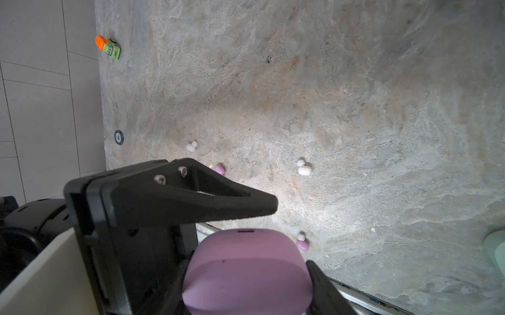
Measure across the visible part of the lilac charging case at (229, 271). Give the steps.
Physical span ≈ 5.4 cm
Endpoints: (186, 271), (308, 271)
Apparent span = 308 - 186 = 122 px
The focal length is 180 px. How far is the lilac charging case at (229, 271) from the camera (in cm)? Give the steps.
Distance = focal length × physical span / apparent span = 180 × 5.4 / 122 = 8.0 cm
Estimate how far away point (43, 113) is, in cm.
48.7
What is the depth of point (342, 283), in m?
0.300
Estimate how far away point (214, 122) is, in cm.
36.4
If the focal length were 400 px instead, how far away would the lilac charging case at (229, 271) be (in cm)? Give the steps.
Distance = focal length × physical span / apparent span = 400 × 5.4 / 122 = 17.7 cm
